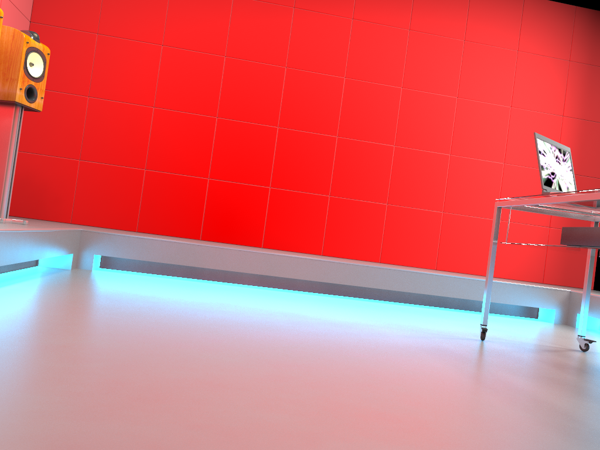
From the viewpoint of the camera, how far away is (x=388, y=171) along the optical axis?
14.4ft

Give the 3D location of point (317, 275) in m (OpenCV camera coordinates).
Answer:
(0.12, 0.34, 3.49)

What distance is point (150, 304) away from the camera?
2.28 m

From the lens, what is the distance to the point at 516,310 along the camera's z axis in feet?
12.8

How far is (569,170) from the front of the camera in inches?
96.4

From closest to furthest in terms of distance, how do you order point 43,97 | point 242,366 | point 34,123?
point 242,366
point 43,97
point 34,123

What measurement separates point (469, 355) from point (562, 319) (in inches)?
81.4

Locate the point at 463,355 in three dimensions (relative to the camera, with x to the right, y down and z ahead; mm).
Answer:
(646, 516, 2048)

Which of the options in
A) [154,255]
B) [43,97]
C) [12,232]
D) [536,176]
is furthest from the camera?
[536,176]

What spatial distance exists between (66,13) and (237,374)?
147 inches

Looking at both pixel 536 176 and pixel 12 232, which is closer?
pixel 12 232

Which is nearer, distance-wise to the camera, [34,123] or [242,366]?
[242,366]

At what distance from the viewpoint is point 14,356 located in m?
1.27

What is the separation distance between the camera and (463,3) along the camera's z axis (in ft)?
14.8

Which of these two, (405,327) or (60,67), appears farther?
(60,67)

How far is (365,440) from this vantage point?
102 centimetres

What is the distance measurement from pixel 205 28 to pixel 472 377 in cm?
350

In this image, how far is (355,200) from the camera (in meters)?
4.35

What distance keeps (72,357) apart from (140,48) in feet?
11.0

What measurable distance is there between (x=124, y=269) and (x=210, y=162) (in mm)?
1150

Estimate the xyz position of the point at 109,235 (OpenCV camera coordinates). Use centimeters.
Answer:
(-121, 7, 330)

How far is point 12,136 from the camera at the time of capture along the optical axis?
281 cm

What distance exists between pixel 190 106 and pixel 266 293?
1779 mm
